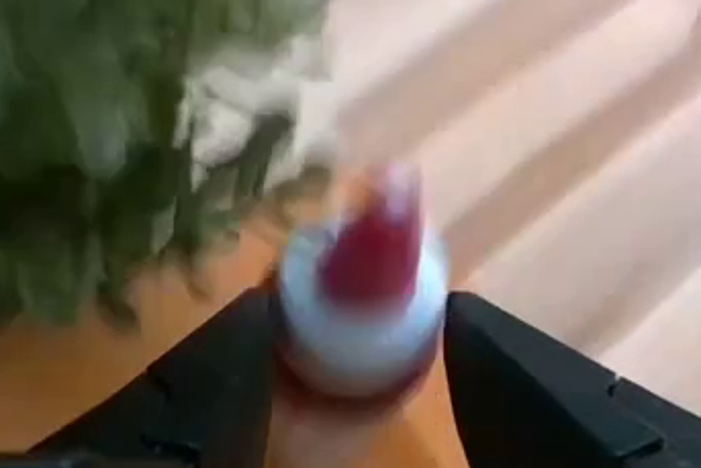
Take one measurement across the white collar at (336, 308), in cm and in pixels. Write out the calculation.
Real span ~ 2.5 cm
Edge pixels: (282, 301), (438, 323)
Span in the image = sqrt((438 - 282)**2 + (323 - 301)**2) = 158 px
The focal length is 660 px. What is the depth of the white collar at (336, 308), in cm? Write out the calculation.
Distance = focal length * real span / span in the image = 660 * 2.5 / 158 = 10.4 cm
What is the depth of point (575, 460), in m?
0.066
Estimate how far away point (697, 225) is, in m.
0.218
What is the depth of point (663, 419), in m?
0.065
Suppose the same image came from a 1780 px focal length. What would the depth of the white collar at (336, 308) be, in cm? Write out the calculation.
Distance = focal length * real span / span in the image = 1780 * 2.5 / 158 = 28.2 cm
